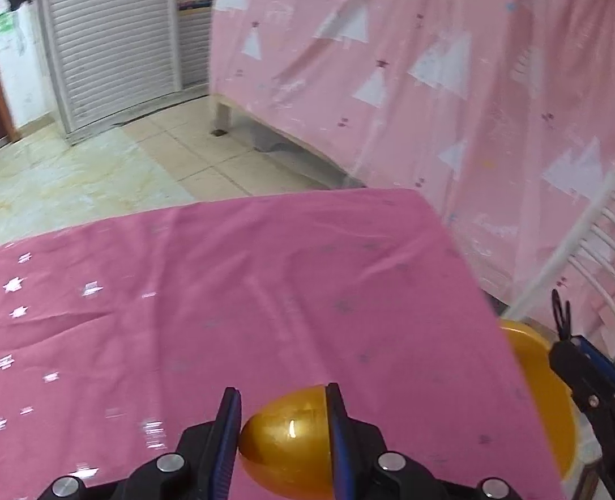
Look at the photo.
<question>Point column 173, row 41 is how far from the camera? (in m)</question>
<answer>1.742 m</answer>
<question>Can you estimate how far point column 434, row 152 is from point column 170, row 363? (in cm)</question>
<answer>103.0 cm</answer>
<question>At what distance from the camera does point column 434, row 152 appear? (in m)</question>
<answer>1.016 m</answer>
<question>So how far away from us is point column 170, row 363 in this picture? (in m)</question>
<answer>0.188 m</answer>
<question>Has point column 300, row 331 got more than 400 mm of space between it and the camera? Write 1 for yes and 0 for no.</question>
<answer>0</answer>
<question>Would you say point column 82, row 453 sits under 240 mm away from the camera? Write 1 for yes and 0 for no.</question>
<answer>1</answer>
